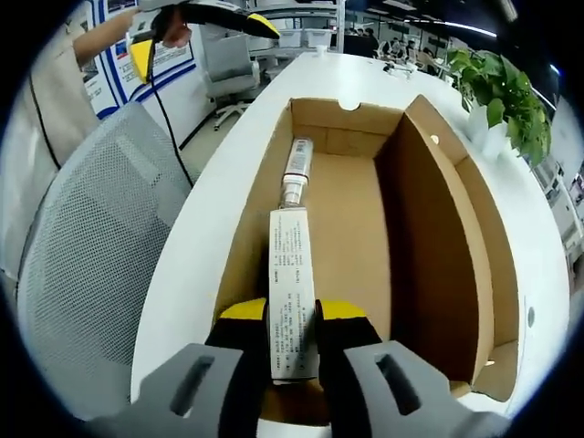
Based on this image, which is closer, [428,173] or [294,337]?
[294,337]

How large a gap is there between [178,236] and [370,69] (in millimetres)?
1034

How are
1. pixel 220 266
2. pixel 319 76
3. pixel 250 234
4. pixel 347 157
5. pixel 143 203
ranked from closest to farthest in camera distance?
1. pixel 250 234
2. pixel 220 266
3. pixel 143 203
4. pixel 347 157
5. pixel 319 76

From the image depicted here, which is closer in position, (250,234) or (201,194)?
(250,234)

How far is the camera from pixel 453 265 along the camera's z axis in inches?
3.93

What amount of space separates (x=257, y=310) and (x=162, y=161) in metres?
0.250

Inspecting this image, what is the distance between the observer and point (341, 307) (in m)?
0.094

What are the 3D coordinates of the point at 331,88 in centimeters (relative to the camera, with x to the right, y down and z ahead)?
(11.4, -37.4, 46.6)

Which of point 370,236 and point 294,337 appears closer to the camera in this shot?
point 294,337

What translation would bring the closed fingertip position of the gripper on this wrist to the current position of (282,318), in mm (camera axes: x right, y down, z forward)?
(-17, 5, -28)

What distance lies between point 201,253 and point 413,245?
224 mm

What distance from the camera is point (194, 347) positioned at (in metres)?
0.053

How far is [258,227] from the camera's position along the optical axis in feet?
0.477

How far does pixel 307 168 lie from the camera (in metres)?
0.219

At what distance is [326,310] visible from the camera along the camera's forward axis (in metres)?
0.093

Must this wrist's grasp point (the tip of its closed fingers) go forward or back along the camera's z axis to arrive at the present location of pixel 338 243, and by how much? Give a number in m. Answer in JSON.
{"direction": "forward", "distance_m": 0.065}

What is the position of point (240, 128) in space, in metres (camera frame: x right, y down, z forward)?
(-0.102, -0.171, 0.339)

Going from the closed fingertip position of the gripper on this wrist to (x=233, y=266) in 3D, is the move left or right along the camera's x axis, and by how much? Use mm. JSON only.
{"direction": "left", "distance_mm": 46}

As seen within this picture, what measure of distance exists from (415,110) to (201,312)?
34.7cm

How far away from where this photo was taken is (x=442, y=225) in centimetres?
12.2

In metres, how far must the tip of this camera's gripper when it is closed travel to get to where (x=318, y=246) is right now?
0.070

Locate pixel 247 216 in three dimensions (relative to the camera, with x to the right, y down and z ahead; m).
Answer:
(-0.029, 0.001, 0.124)

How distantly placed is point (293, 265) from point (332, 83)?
1.970ft

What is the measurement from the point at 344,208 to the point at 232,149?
8.20 inches

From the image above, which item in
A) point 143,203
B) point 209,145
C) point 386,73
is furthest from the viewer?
point 209,145

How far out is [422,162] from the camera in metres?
0.160

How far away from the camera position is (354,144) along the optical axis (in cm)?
25.3
